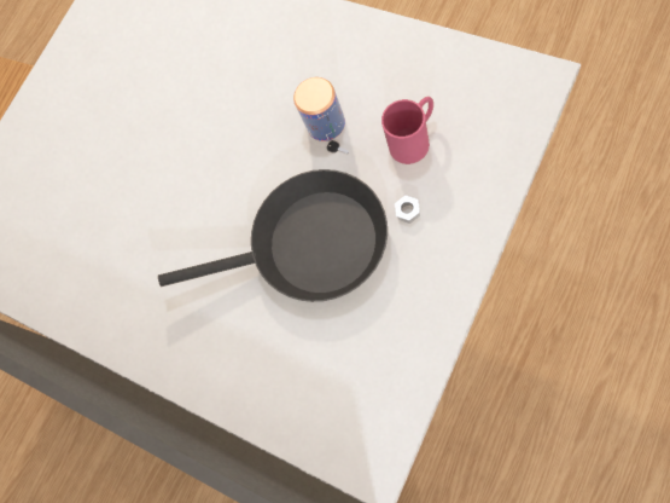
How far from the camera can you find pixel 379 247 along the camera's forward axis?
124.7cm

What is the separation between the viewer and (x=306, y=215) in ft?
4.315

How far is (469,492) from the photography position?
1891 mm

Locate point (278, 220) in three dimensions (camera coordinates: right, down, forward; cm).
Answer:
(-10.2, -5.6, 132.2)

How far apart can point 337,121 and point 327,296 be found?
320 millimetres

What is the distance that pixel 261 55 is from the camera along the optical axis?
4.751ft

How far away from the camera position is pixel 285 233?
1.312 meters

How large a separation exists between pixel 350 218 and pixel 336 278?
0.112 meters

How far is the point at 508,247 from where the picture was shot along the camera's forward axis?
2070 mm

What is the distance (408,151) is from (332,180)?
0.143 m

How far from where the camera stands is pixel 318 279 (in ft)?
4.176

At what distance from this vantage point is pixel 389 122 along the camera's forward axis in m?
1.282

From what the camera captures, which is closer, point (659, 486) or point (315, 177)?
point (315, 177)

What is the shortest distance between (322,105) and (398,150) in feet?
0.496

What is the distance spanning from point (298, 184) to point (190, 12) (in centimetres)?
49.2

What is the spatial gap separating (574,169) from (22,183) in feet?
4.783

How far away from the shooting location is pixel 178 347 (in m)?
1.287

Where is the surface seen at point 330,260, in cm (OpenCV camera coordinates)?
(-0.8, 1.6, 128.0)

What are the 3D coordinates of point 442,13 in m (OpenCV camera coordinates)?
(0.343, -0.758, 2.349)
